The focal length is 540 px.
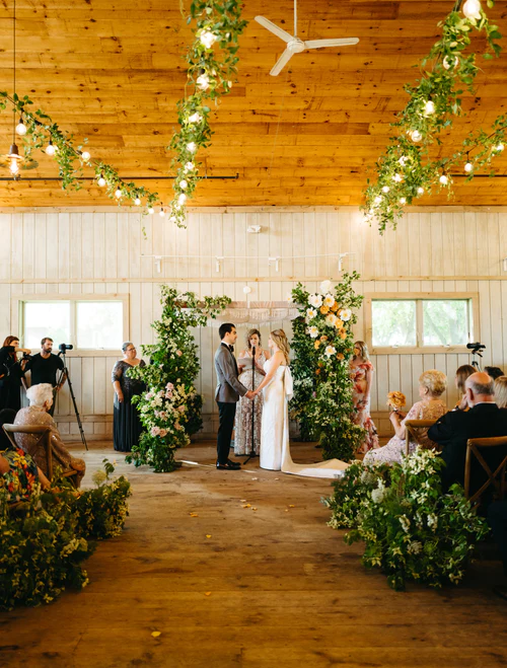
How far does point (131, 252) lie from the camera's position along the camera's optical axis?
8.59 meters

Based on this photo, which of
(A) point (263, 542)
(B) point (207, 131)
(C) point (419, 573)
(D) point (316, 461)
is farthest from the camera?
(D) point (316, 461)

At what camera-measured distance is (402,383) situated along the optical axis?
8.67 metres

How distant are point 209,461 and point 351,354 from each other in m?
2.18

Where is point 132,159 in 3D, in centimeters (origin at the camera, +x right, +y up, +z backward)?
(-169, 243, -748)

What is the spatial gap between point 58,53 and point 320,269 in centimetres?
477

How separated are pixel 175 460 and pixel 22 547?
3870 mm

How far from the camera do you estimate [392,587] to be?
9.45 feet

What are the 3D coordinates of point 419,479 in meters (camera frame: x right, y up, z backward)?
(0.94, -0.83, -3.04)

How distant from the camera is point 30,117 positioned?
4.80 meters

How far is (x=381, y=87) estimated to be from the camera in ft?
20.5

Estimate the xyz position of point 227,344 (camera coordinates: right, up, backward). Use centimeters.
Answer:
(-29, -12, -611)

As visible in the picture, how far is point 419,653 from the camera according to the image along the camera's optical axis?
2.26 metres

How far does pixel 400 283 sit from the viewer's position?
8727mm

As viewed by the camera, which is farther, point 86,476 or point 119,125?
point 119,125

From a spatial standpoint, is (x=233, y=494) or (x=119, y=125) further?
(x=119, y=125)

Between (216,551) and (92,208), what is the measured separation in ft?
21.4

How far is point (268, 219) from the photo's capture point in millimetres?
8727

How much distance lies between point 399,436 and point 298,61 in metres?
4.17

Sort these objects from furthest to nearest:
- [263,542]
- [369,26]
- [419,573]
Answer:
[369,26], [263,542], [419,573]

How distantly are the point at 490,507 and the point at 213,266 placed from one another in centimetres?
644

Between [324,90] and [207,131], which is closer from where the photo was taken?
[207,131]

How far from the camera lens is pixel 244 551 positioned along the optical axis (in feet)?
11.4
